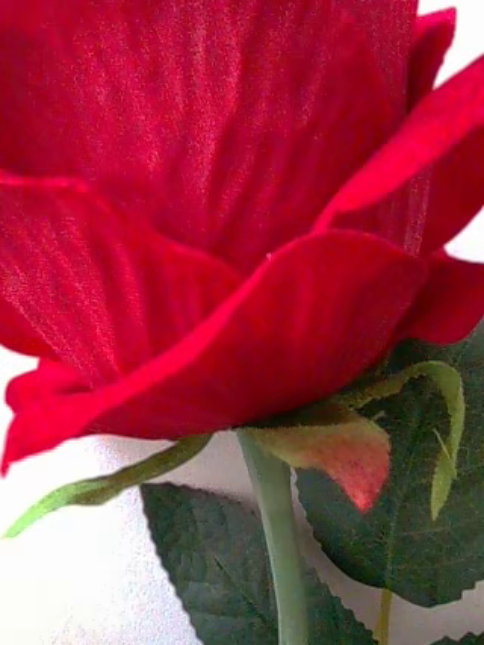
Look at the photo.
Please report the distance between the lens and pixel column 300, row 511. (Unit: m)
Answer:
roughly 0.119m
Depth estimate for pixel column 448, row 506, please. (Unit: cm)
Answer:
roughly 11.4cm
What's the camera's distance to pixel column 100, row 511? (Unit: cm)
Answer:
roughly 12.1cm
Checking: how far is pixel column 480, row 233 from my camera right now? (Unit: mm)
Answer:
roughly 124mm
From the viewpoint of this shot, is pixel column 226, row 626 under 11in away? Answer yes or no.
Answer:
yes
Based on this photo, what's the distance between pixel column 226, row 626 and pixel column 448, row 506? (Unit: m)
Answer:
roughly 0.052m
